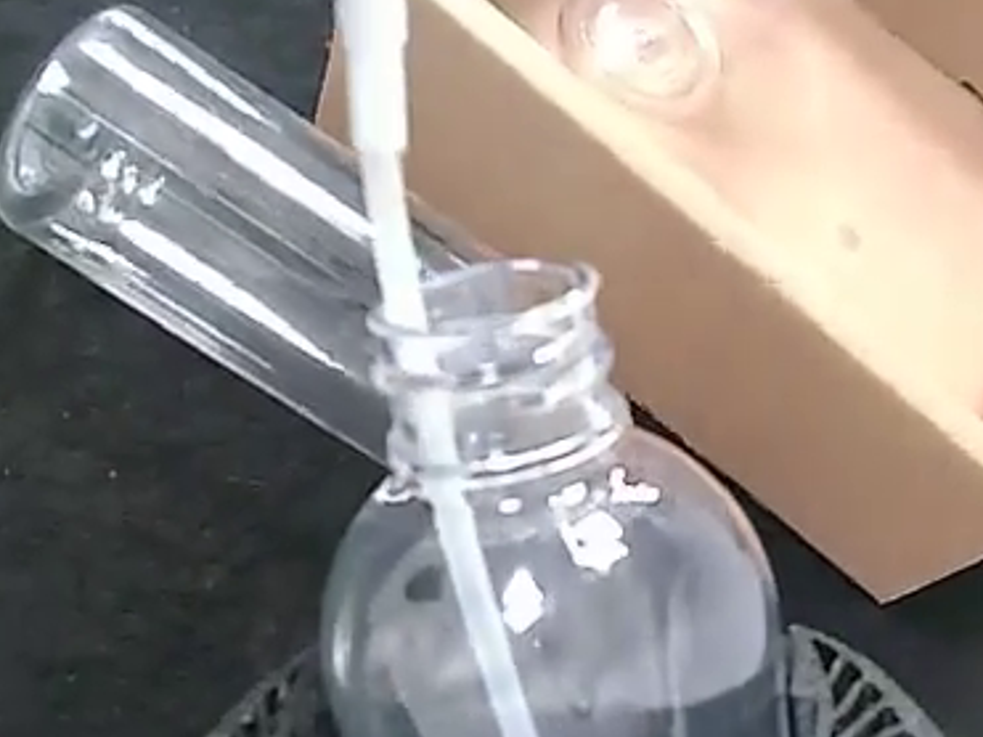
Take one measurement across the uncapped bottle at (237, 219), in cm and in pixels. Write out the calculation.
Real span ≈ 4.3 cm
Endpoints: (167, 329), (302, 120)
Span in the image = √((302 − 167)² + (329 − 120)²) = 249 px
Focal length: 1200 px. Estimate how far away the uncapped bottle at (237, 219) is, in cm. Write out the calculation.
Depth = focal length × real span / span in the image = 1200 × 4.3 / 249 = 20.7 cm
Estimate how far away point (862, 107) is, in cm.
30.6
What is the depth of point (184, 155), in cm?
19.7
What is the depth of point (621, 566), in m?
0.118
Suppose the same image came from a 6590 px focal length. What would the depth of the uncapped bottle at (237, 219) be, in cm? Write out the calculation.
Depth = focal length × real span / span in the image = 6590 × 4.3 / 249 = 113.8 cm
